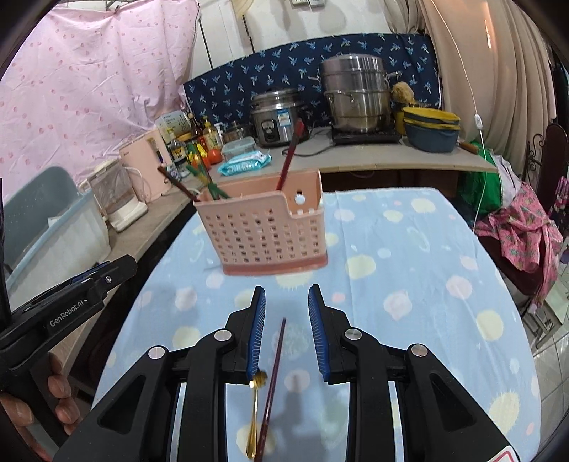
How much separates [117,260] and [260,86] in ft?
3.956

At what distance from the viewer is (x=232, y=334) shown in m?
0.077

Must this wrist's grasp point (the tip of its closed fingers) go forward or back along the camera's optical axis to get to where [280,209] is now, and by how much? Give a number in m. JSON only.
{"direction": "forward", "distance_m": 0.164}

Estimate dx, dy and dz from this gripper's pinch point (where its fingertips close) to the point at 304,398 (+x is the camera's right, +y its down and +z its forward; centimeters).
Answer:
(2.0, 14.3, 7.2)

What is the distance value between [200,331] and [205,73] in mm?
1335

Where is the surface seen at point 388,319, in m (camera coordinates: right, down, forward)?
(0.135, 0.106, 0.254)

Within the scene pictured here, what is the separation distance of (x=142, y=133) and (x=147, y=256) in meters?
0.740

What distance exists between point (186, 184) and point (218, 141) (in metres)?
0.470

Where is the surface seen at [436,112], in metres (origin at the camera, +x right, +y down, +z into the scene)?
(0.629, -0.526, 0.644)

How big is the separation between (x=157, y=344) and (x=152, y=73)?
4.047ft

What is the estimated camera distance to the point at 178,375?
64 mm

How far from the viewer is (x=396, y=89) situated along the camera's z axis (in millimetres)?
690

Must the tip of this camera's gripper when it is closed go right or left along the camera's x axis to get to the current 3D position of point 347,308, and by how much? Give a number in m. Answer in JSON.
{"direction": "right", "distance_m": 0.084}

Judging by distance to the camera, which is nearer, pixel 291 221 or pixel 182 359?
pixel 182 359

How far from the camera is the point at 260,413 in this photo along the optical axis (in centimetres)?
19.2

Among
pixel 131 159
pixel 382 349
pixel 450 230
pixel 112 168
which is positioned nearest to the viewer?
pixel 382 349

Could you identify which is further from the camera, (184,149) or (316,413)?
(184,149)

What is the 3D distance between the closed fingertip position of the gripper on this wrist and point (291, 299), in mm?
195

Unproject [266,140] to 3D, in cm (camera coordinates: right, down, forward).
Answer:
(-8.6, -43.8, 90.8)

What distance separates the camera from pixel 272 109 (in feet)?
2.688

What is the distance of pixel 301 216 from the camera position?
30.1 centimetres

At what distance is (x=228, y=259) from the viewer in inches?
14.26

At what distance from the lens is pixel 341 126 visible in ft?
2.580

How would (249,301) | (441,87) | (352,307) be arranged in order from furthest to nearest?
1. (441,87)
2. (249,301)
3. (352,307)

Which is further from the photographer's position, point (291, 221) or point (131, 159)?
point (131, 159)

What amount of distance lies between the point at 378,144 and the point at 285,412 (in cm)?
87.8

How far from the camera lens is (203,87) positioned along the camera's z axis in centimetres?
102.4
